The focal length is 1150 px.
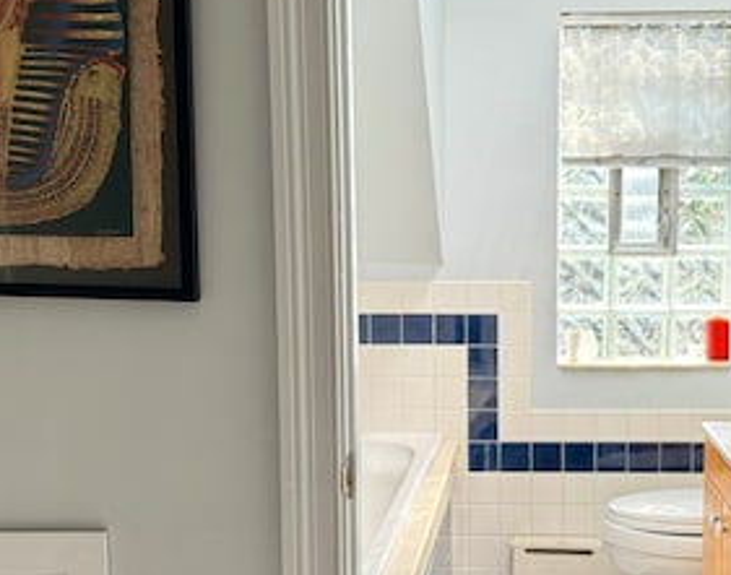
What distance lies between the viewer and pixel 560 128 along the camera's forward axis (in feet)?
13.2

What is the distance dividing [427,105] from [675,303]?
1.17m

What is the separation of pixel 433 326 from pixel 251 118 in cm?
240

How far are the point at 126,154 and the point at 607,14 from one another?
261 centimetres

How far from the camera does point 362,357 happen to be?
4.03 meters

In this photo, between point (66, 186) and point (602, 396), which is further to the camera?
point (602, 396)

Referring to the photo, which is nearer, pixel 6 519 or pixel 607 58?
pixel 6 519

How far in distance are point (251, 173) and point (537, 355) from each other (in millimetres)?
2473

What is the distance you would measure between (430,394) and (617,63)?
1.33 metres

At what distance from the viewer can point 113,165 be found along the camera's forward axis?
5.71ft

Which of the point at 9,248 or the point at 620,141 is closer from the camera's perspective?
the point at 9,248

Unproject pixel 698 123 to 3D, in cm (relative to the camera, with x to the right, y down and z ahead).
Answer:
(116, -58, 393)

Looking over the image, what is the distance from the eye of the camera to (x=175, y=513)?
178cm

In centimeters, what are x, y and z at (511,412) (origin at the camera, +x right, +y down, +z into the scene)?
(52, 44, 402)

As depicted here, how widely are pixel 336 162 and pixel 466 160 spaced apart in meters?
2.41

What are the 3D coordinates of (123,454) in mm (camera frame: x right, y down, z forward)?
(-361, 255, 1794)

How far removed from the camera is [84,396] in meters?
1.80

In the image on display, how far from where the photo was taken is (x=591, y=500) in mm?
3965

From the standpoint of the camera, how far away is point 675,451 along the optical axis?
12.9 ft

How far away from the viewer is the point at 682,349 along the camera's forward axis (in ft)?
13.2

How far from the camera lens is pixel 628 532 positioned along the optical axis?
3429 millimetres
